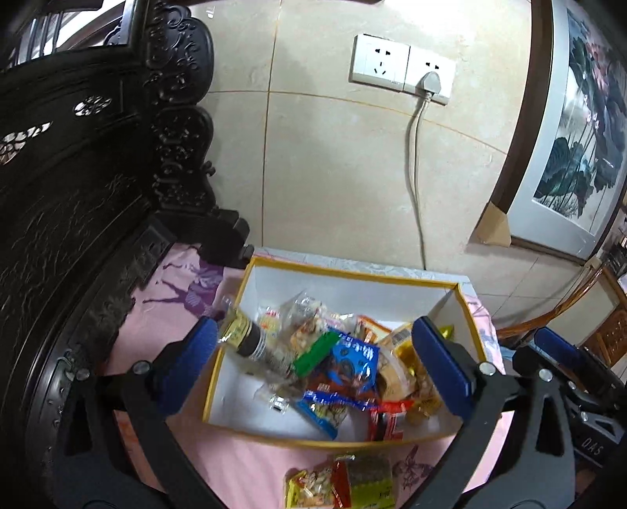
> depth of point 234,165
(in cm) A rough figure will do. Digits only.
42
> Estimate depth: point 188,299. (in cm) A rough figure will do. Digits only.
39
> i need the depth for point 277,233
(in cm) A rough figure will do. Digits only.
51
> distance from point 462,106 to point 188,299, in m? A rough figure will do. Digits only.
0.60
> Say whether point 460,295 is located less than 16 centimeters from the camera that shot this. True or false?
false
